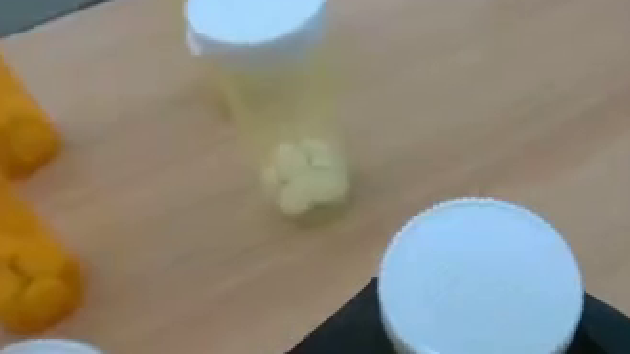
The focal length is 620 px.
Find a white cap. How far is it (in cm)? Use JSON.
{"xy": [481, 295], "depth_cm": 8.4}
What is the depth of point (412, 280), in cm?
8.5
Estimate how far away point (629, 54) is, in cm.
19.3
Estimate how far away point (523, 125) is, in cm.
17.7
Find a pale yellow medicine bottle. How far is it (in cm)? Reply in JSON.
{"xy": [255, 4], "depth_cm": 11.3}
